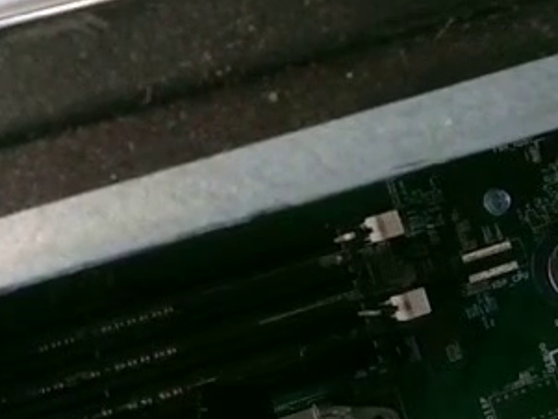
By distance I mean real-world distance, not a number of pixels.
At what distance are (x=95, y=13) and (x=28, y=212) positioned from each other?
15 millimetres

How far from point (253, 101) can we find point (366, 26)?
1.0 cm

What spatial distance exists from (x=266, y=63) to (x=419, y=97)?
1.2cm

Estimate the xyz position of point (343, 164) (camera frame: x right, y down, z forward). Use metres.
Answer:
(0.005, -0.003, 0.056)

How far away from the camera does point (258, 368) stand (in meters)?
0.198

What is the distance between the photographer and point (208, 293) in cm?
19.8

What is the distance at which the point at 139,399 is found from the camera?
0.192m

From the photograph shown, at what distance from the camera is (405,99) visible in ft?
0.187

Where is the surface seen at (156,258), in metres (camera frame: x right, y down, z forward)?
(-0.033, 0.013, 0.198)

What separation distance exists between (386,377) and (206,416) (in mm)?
89

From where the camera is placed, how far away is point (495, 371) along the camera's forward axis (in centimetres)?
21.3

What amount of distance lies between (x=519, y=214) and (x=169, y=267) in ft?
0.332

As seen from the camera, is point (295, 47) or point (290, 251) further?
point (290, 251)

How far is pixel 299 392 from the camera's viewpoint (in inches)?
7.87

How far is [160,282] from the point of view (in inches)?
7.75

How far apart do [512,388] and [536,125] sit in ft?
0.555

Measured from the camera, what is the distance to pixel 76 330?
191 mm

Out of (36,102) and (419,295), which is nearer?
(36,102)

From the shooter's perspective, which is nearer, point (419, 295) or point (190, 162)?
point (190, 162)

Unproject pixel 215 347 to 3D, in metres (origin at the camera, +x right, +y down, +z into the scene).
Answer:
(-0.017, 0.036, 0.197)

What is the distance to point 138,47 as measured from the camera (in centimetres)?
5.2
